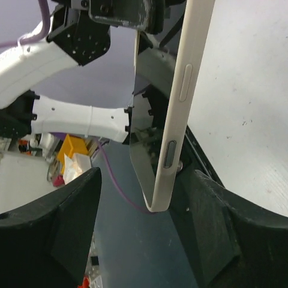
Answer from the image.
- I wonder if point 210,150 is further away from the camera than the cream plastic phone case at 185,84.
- yes
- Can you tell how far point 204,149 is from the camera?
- Point 204,149 sits about 0.531 m away.
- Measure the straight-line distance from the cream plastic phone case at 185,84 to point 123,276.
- Roughly 0.681 m in a straight line.
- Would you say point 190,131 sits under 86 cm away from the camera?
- yes
